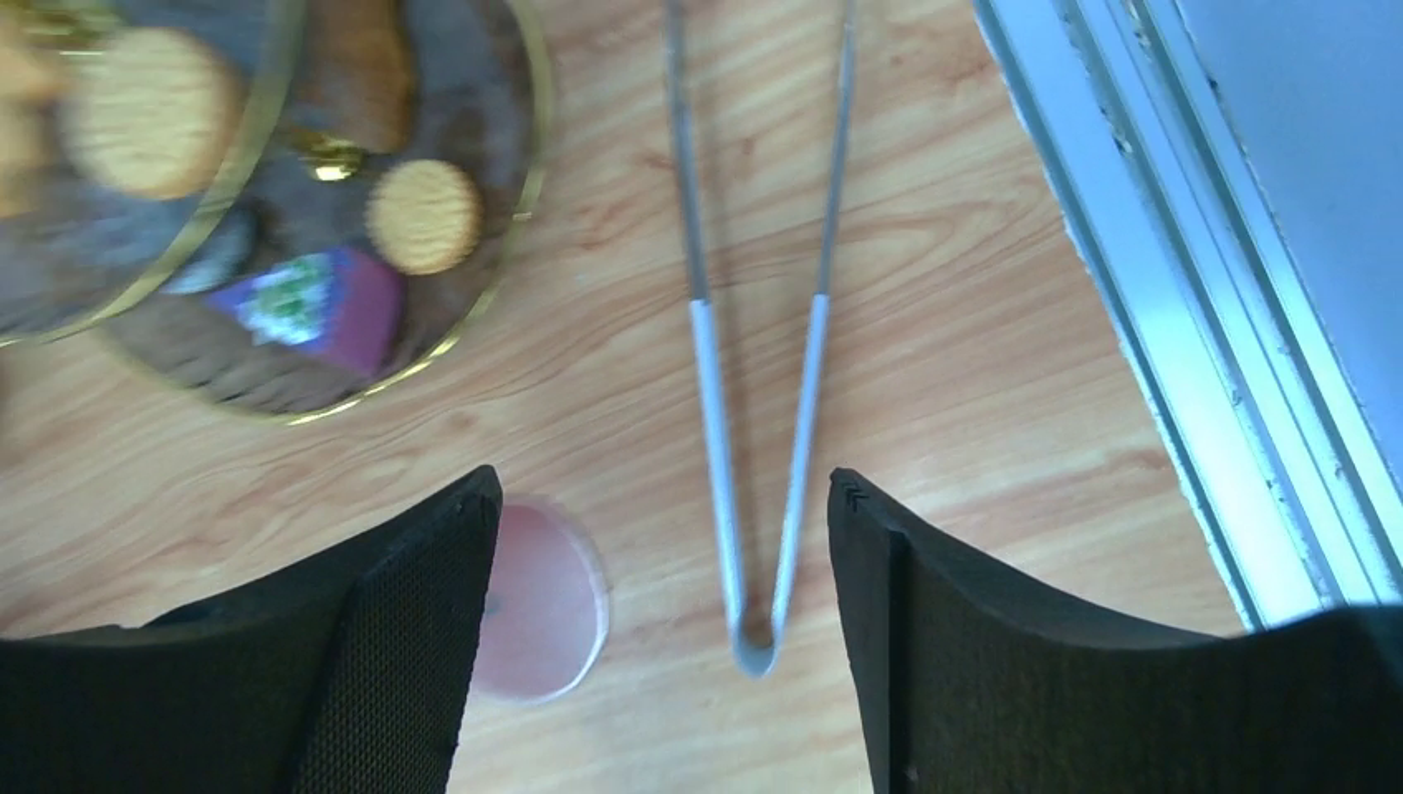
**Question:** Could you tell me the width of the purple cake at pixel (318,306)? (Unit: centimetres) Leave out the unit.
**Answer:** 4.0

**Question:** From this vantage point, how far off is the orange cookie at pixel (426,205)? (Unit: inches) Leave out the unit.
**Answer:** 11.9

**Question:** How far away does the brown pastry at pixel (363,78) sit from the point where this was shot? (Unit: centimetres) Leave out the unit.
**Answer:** 29.6

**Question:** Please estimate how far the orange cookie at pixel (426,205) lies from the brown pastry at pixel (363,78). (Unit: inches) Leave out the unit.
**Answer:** 2.3

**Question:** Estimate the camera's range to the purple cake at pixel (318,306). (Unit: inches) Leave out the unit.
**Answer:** 11.0

